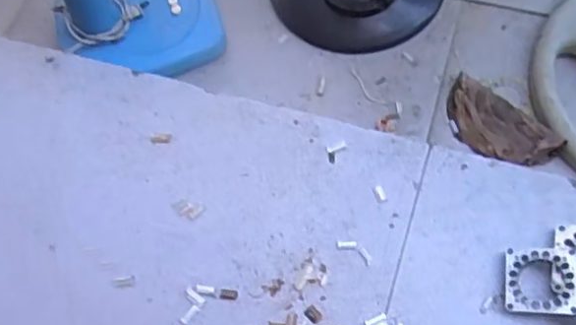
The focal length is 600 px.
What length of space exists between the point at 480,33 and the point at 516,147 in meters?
0.212

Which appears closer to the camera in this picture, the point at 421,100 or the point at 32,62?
the point at 32,62

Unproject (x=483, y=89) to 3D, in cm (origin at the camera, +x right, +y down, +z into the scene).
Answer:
(29.3, -10.9, 92.1)

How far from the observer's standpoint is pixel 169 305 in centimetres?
64.4

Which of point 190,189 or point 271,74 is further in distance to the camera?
point 271,74

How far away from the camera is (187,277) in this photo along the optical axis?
656 mm

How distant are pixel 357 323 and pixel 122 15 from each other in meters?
0.624

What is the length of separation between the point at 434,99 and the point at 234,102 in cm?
35.3

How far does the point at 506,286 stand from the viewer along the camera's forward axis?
62.6 cm

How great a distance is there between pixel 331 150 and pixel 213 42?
14.59 inches

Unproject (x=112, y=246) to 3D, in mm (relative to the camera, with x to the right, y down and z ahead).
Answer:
(-201, 97, 676)

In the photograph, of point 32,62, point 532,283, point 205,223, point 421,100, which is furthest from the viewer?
point 421,100

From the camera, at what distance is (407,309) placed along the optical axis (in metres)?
0.627

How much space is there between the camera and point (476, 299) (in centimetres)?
62.7

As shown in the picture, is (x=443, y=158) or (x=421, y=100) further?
(x=421, y=100)

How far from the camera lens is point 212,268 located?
2.160 ft

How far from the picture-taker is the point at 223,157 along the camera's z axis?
2.322ft

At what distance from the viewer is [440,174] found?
2.249ft

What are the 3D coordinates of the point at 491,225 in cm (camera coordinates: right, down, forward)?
(22.2, 6.9, 65.9)

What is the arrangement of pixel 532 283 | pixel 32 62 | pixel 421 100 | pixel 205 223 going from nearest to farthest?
pixel 532 283 → pixel 205 223 → pixel 32 62 → pixel 421 100

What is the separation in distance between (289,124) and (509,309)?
0.318m

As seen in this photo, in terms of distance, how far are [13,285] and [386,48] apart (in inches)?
25.79

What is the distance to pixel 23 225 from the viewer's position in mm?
695
